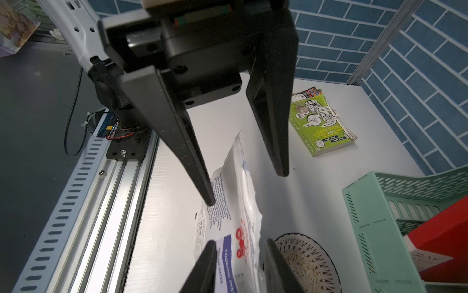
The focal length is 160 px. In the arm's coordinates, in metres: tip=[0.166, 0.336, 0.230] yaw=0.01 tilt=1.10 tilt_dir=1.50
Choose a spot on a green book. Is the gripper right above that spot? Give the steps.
Green book: at (325, 135)
Spot straight below the gripper: (215, 268)
Offset right in the picture ≈ 0.266 m
Offset up in the picture ≈ 0.275 m
Picture right, in the arm's axes = (cos(yaw), sin(yaw)) = (cos(0.01), sin(0.01)) = (1.000, 0.010)
Picture up, in the arm's axes = (-sin(yaw), cos(yaw)) = (-0.010, 1.000)
Move = offset right * picture right + offset up * picture up = 0.266 * (1.000, 0.010) + 0.275 * (-0.010, 1.000) = (0.263, 0.278) m
Target = tip + move = (0.166, 0.336) + (0.263, 0.278) = (0.429, 0.614) m
Length of the move = sqrt(0.263^2 + 0.278^2) = 0.383 m
Lined up (within 0.02 m)? 0.383 >= 0.02, so no
